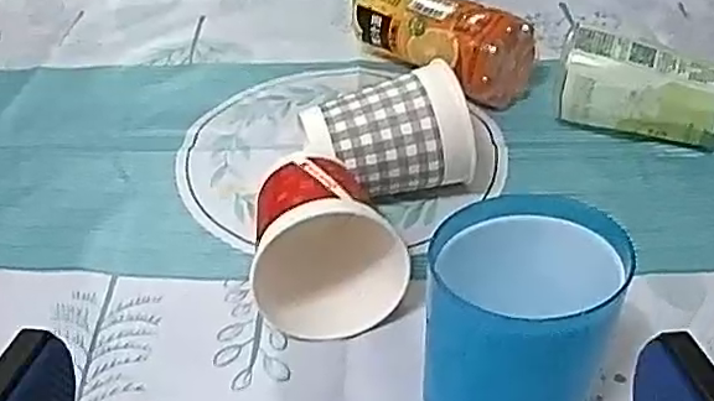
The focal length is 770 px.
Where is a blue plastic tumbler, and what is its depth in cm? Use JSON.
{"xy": [524, 331], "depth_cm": 23.3}
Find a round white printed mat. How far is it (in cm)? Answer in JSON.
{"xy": [215, 161], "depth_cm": 47.5}
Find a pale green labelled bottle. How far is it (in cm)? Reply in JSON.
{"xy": [642, 99], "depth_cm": 44.7}
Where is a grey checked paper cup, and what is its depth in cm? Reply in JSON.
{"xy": [401, 130], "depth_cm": 40.3}
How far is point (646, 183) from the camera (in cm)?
44.0
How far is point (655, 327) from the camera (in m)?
0.348
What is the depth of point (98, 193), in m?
0.450
